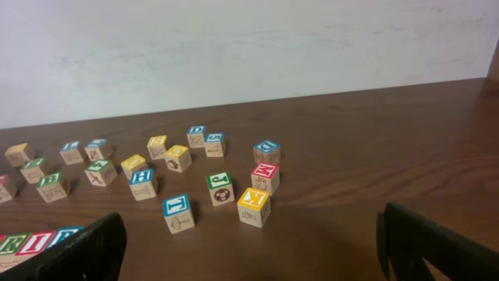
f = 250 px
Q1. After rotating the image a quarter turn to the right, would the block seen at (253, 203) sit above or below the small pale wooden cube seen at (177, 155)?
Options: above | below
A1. below

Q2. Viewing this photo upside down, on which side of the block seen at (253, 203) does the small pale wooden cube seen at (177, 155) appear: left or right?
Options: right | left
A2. right

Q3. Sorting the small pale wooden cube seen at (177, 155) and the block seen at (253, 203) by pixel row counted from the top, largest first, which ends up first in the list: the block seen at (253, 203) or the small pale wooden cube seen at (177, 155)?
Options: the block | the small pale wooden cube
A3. the block

